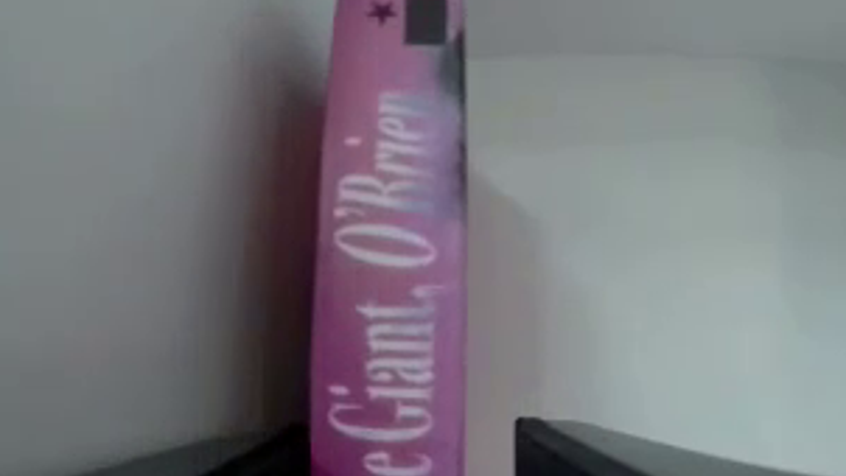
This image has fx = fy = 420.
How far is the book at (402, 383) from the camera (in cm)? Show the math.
True size ≈ 3.0 cm
Opposite edges: (309, 383), (466, 383)
Size in pixels = 466 − 309 = 157 px
Distance = focal length × true size / size in pixels = 420 × 3.0 / 157 = 8.0 cm
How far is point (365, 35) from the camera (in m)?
0.088
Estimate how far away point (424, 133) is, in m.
0.085
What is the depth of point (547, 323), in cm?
21.9
